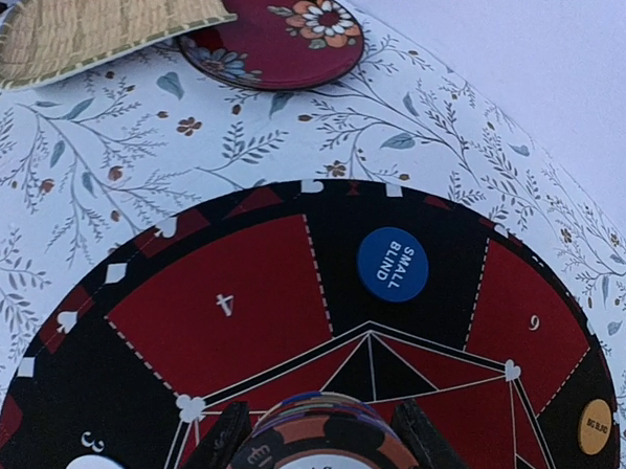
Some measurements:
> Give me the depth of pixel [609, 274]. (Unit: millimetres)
266 mm.
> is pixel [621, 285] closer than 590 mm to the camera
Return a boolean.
True
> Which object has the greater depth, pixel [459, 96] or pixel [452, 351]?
Pixel [459, 96].
